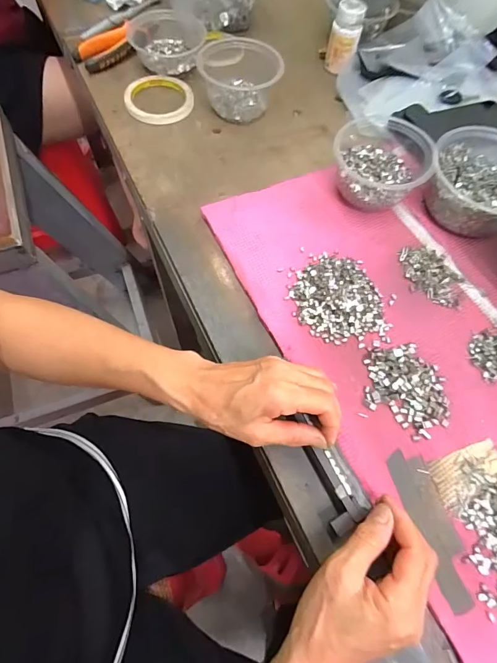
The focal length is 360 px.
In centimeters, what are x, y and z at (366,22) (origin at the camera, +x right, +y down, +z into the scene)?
(18.0, -47.1, 55.6)

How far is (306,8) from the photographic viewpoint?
23.70 inches

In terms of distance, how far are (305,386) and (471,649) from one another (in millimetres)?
234

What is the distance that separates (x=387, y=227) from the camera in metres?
0.443

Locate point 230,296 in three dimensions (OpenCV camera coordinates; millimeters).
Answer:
(-21, -39, 412)

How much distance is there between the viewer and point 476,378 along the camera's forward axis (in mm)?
370

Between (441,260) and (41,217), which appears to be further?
(41,217)

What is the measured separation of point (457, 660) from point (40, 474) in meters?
0.356

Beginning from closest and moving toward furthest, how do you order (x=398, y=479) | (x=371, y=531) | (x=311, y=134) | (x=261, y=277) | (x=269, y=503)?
(x=371, y=531) → (x=398, y=479) → (x=261, y=277) → (x=311, y=134) → (x=269, y=503)

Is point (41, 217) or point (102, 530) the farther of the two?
point (41, 217)

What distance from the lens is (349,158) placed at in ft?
1.452

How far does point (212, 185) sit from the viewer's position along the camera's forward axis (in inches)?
18.58

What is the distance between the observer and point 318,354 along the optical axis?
0.373 metres

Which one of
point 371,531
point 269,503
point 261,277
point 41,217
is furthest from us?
point 41,217

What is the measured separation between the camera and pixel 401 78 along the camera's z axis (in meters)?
0.561

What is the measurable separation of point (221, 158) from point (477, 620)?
1.793ft

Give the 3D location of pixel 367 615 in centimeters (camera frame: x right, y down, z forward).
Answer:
(7.7, 18.3, 23.5)

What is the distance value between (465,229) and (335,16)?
38.0 cm

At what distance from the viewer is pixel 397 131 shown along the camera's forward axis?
0.445 meters

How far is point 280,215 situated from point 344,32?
333 millimetres

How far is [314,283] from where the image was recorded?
0.397m

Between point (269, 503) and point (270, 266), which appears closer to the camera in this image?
point (270, 266)

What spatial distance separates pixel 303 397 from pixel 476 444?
192 millimetres
